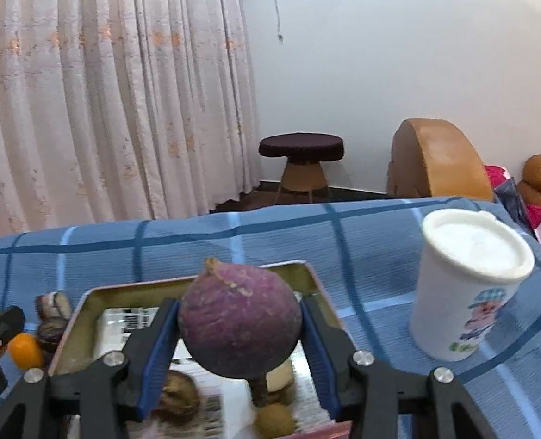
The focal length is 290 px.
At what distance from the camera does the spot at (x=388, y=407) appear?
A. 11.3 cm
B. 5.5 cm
B
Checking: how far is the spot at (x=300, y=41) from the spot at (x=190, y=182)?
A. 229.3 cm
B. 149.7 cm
B
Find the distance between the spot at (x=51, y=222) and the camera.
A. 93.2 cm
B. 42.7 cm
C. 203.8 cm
A
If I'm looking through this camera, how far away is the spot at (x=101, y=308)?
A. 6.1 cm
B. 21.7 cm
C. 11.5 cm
B
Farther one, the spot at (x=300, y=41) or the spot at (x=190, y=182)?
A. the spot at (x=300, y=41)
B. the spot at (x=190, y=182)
A
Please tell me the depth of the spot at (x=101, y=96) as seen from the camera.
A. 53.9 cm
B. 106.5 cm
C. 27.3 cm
B
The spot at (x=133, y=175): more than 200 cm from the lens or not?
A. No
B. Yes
A
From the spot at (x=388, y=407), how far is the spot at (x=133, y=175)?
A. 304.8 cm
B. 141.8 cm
B
